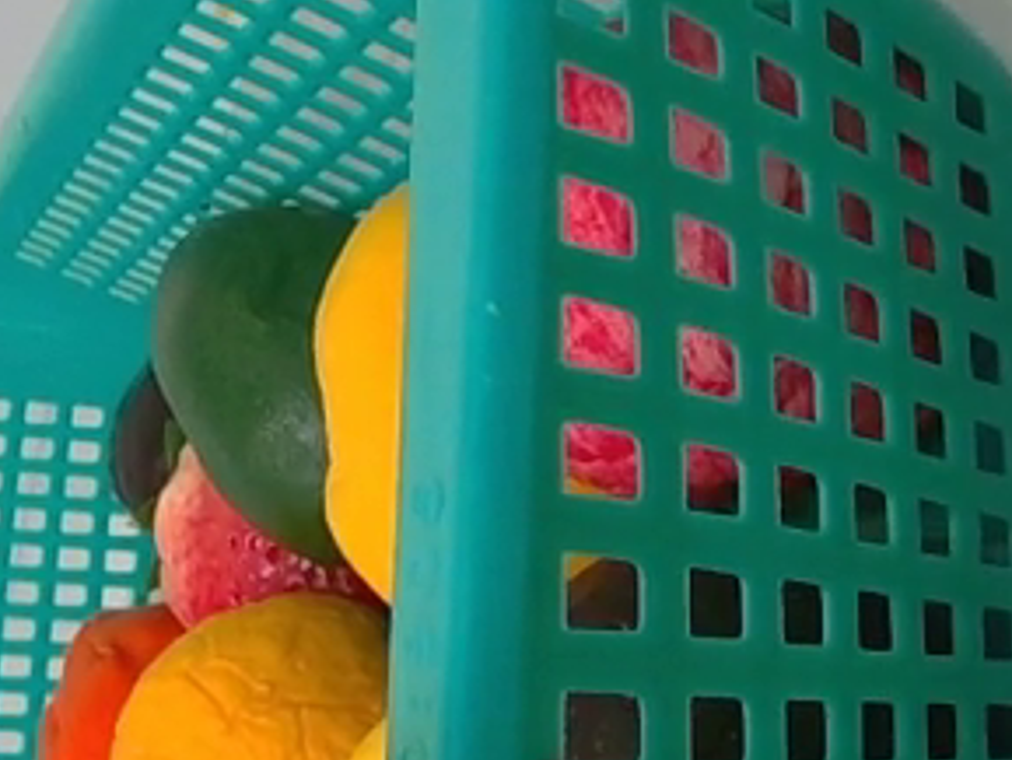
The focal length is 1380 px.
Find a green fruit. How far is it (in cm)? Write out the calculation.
Location: (243, 281)
Opposite edges: (243, 513), (256, 209)
Span in pixels = √((256 - 243)² + (513 - 209)²) = 304 px
True span ≈ 5.9 cm
Depth = focal length × true span / span in pixels = 1380 × 5.9 / 304 = 26.8 cm
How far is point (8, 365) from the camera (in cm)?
39.2
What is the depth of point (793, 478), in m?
0.145
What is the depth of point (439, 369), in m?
0.095
